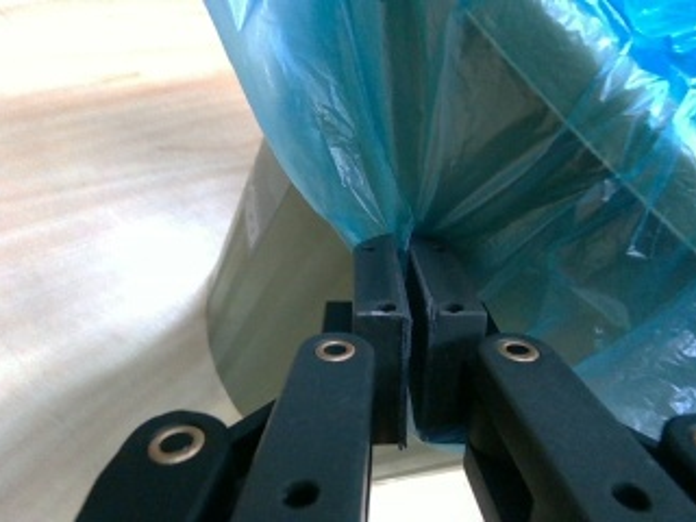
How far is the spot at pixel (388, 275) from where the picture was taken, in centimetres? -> about 9.1 centimetres
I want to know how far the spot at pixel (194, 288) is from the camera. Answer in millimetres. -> about 236 millimetres
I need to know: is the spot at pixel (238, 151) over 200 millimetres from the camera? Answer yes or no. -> yes
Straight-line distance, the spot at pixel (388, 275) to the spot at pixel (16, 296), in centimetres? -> about 17.8 centimetres
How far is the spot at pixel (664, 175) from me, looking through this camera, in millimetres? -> about 79 millimetres
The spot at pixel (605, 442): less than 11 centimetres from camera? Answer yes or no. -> yes
